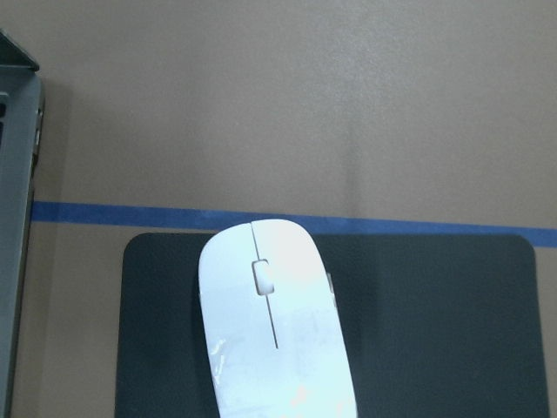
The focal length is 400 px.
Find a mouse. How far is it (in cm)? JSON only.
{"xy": [277, 350], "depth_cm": 16.5}
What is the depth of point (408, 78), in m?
0.214
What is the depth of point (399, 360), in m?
0.192
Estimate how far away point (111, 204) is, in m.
0.194
